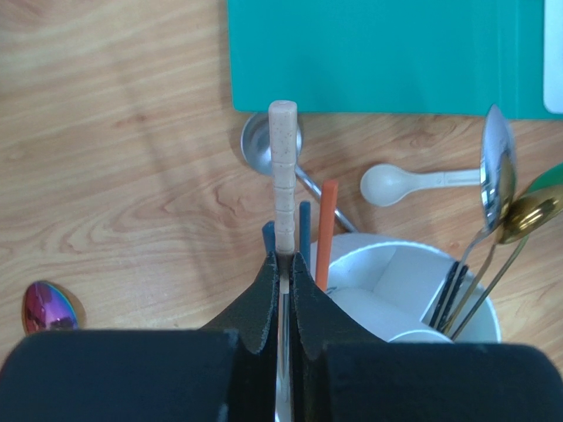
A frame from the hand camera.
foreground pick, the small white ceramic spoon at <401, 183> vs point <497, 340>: point <497, 340>
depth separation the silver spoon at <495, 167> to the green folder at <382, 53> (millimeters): 141
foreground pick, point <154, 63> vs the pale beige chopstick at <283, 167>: pale beige chopstick at <283, 167>
